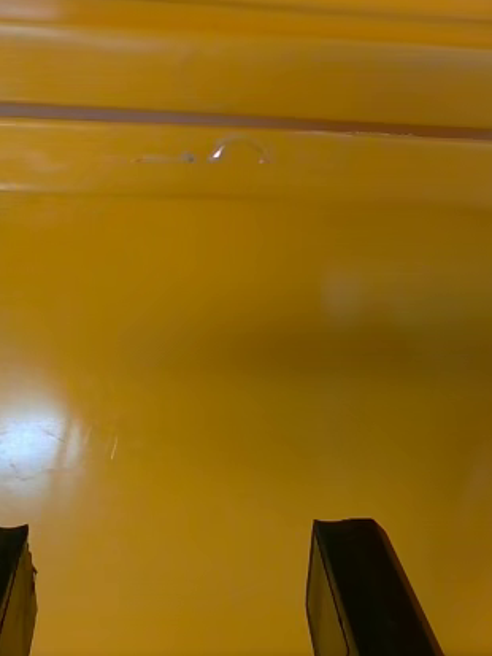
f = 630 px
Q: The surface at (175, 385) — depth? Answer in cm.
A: 22.0 centimetres.
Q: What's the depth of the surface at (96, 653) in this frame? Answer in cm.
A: 28.2 centimetres.
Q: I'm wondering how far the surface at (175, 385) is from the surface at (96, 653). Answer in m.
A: 0.142 metres.
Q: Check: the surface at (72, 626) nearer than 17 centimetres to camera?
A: No.
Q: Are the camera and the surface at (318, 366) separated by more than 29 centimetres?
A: No.
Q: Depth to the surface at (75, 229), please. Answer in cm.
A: 18.8 centimetres.
